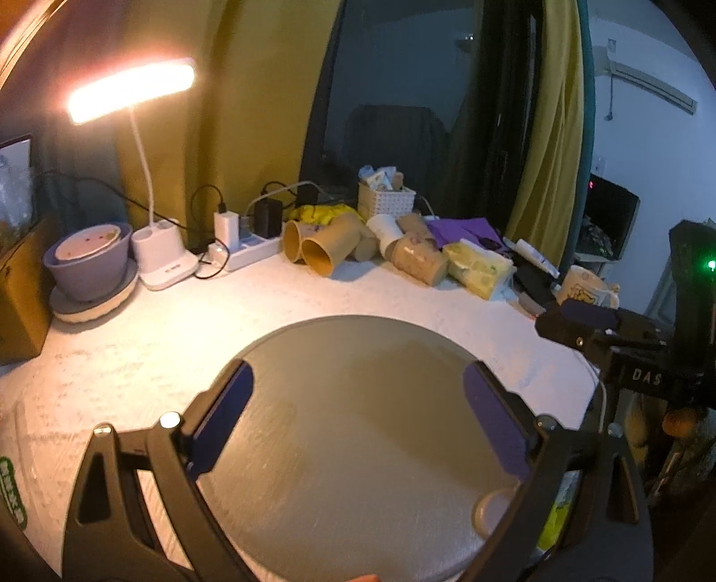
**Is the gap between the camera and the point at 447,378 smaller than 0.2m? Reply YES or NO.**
NO

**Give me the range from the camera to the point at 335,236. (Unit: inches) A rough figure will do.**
approx. 16in

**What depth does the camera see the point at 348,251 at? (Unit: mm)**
approx. 439mm

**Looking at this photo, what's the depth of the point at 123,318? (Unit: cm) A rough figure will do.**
approx. 27cm

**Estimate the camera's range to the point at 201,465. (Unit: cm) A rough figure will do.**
approx. 6cm

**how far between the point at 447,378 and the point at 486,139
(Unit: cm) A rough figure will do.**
approx. 106cm

